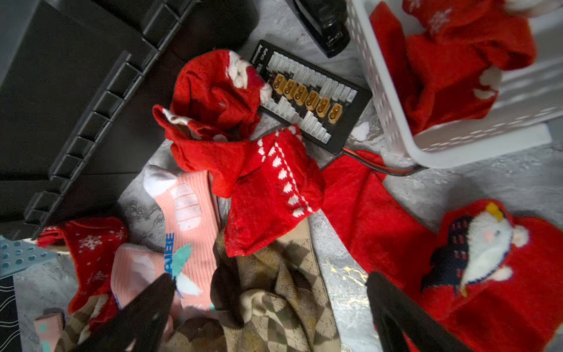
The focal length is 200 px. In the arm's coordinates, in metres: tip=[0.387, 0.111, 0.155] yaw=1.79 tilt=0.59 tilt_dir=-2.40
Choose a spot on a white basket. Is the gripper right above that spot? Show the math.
White basket: pixel (481, 141)
Where the gripper would land: (314, 224)
Gap right in the image ≈ 0.110 m
Gap up in the image ≈ 0.070 m
Image right, in the arm's axes = (cos(yaw), sin(yaw)) = (cos(1.79), sin(1.79)) = (-0.217, 0.976)
Image up, in the arm's axes = (-sin(yaw), cos(yaw)) = (-0.976, -0.217)
Move = gap right × image right + gap up × image up = 0.110 × (-0.217, 0.976) + 0.070 × (-0.976, -0.217) = (-0.092, 0.092) m
New position = tip + move = (0.387, 0.111) + (-0.092, 0.092) = (0.295, 0.203) m
Length of the move = √((-0.092)² + 0.092²) = 0.130 m
Lined up (within 0.02 m)? 0.130 ≥ 0.02, so no
